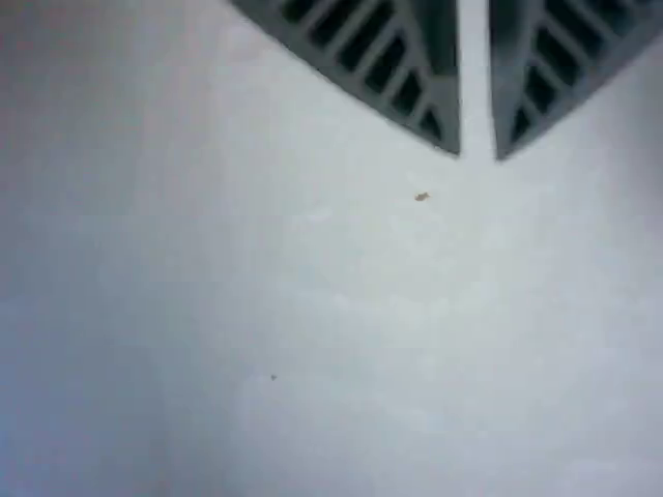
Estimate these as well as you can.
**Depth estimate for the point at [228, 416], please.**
About 16.8 cm

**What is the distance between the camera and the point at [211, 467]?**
About 16.0 cm

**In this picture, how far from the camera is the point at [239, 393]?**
About 17.2 cm

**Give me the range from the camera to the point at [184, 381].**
About 16.8 cm

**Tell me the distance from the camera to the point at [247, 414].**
About 17.0 cm

